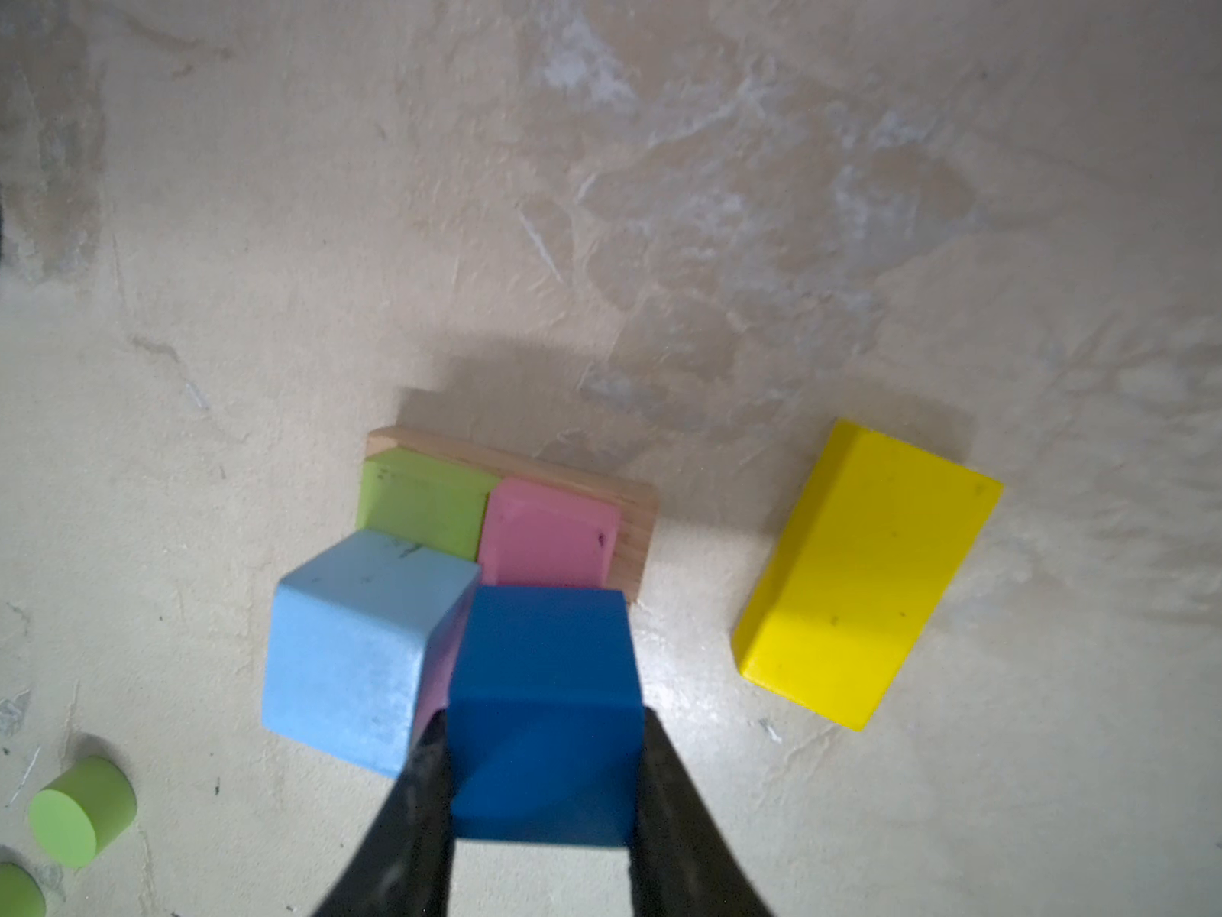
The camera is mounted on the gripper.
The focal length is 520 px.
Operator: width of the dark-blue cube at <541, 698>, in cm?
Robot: Approximately 3.0 centimetres.
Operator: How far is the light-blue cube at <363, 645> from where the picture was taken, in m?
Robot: That's 0.089 metres.
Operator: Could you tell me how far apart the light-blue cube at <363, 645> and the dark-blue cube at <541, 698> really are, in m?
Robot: Estimated: 0.033 metres.
